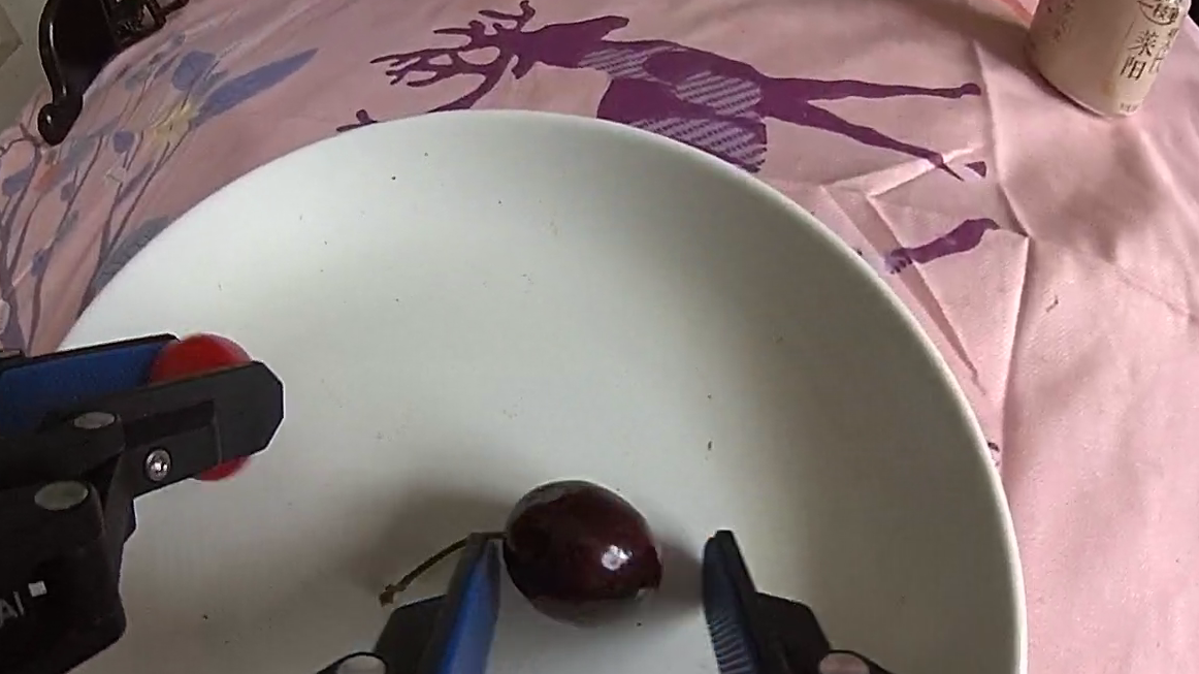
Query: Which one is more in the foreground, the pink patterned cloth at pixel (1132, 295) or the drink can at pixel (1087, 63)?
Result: pink patterned cloth
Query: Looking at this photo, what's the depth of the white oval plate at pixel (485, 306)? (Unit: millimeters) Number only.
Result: 158
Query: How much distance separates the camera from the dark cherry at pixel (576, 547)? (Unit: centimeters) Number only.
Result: 10.5
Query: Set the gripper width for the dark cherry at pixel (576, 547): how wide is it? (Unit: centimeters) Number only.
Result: 2.7
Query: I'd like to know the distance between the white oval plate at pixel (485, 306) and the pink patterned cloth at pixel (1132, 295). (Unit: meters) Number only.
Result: 0.195
